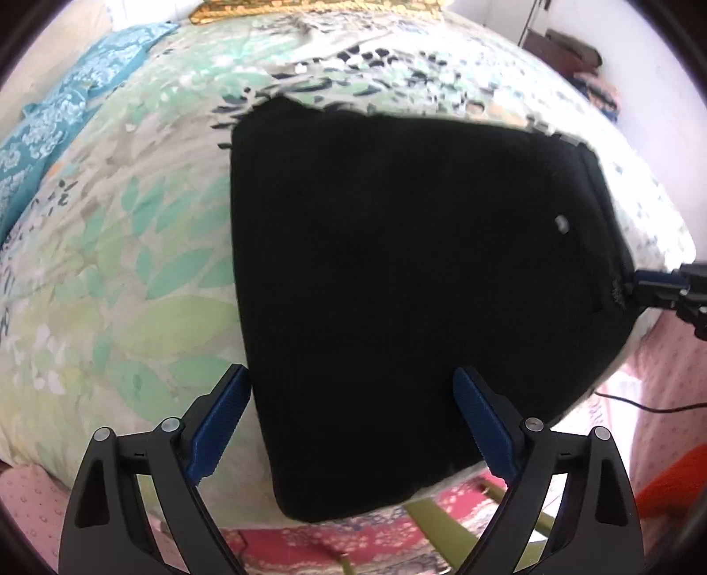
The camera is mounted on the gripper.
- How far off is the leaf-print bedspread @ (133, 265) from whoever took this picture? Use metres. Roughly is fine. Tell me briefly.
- The leaf-print bedspread @ (133, 265) lies at roughly 0.16 metres from the camera.
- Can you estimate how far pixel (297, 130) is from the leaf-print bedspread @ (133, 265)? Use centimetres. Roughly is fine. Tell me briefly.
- The leaf-print bedspread @ (133, 265) and pixel (297, 130) sit about 16 centimetres from each other.
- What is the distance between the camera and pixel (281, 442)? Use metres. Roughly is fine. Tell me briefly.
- The range from the camera to pixel (281, 442) is 0.11 metres.
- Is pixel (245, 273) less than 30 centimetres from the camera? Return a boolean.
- true
